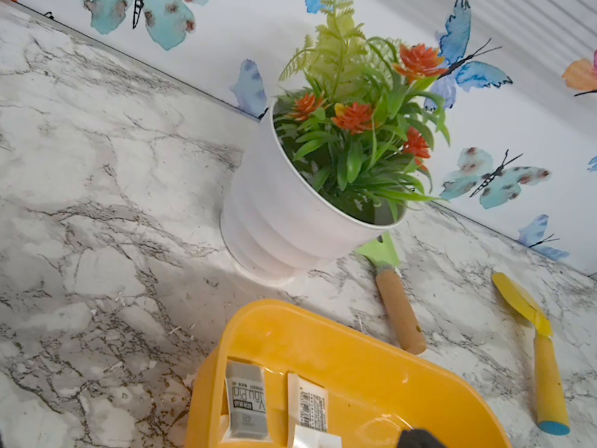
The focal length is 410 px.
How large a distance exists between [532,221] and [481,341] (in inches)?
12.66

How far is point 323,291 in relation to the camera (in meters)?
0.418

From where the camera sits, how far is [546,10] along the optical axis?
0.518 metres

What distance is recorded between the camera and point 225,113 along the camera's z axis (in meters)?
0.479

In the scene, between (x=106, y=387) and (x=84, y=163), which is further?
(x=84, y=163)

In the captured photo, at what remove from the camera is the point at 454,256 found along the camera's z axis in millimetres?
611

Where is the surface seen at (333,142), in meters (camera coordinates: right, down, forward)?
(0.020, -0.053, 0.298)

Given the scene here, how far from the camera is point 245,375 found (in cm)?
30.0

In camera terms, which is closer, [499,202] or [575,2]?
[575,2]

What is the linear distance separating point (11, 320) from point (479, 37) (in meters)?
0.546

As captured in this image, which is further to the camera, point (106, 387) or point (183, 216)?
point (183, 216)

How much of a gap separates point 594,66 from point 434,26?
0.679 feet

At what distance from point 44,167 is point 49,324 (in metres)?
0.124

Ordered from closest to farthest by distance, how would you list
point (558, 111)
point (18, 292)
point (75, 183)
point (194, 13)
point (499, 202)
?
point (18, 292) → point (75, 183) → point (194, 13) → point (558, 111) → point (499, 202)

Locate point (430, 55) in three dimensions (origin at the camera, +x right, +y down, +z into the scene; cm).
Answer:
(7.2, -9.3, 26.4)

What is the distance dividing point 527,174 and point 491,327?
24.8 centimetres

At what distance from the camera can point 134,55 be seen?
0.463 metres

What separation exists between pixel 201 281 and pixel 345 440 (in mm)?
158

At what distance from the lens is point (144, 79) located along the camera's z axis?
1.391ft

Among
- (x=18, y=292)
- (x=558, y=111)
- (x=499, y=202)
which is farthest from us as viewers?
(x=499, y=202)

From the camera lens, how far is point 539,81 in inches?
22.95

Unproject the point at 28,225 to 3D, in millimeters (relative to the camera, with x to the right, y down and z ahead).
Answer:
(-194, 2, 259)

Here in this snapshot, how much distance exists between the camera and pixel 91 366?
0.794ft
